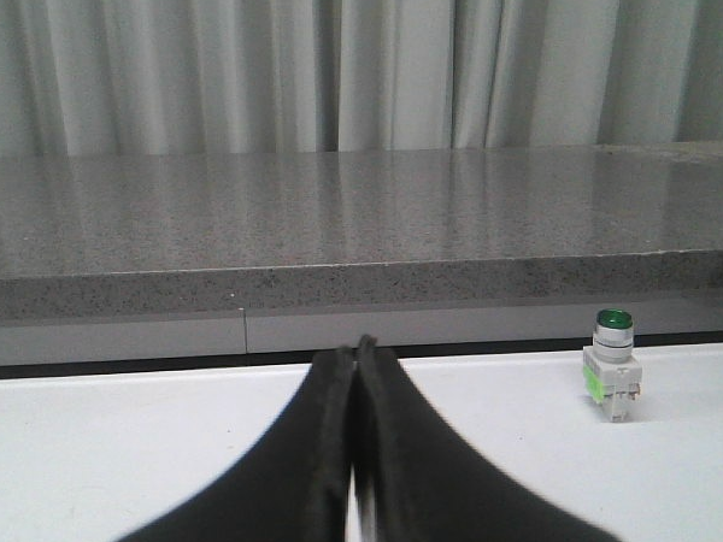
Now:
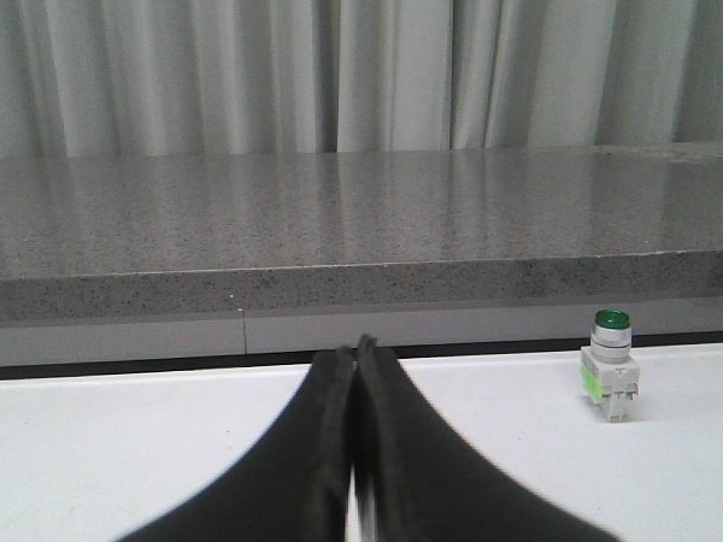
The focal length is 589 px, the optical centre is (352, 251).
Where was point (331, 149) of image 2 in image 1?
[332, 148]
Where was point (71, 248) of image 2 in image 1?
[72, 247]
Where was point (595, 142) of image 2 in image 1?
[597, 141]
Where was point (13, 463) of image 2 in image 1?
[14, 462]
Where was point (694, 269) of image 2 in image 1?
[696, 268]
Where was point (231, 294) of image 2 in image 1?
[232, 293]
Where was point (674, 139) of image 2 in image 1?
[676, 138]
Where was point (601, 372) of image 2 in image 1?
[603, 372]
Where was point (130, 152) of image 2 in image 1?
[131, 151]
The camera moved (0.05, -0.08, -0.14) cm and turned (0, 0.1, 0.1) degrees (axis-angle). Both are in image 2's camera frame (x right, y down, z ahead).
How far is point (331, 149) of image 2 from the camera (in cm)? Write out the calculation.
Match in image 1: (332, 148)
Lens distortion: small
With the camera's turn undone = (332, 148) rotated by (0, -0.1, -0.1) degrees = (331, 148)
Shift in y = 148 - 149 = -1 px, too small to triangulate
Depth ≈ 114.8 cm
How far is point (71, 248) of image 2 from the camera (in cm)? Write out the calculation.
Match in image 1: (72, 247)
Lens distortion: small
With the camera's turn undone = (72, 247) rotated by (0, -0.1, -0.1) degrees = (71, 247)
Shift in y = 247 - 248 = -1 px, too small to triangulate
Depth ≈ 57.4 cm
